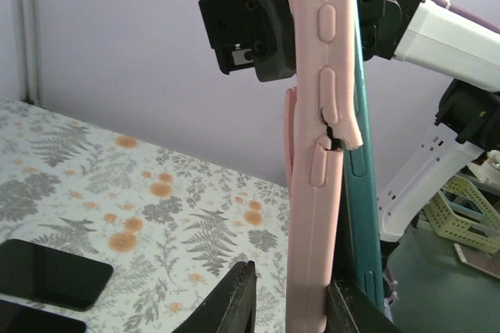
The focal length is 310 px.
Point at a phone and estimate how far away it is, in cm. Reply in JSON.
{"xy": [36, 272], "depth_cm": 39.5}
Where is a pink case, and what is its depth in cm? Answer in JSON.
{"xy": [320, 101], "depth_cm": 6.7}
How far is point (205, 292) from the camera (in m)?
0.471
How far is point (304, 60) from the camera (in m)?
0.066
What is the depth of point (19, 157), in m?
0.549
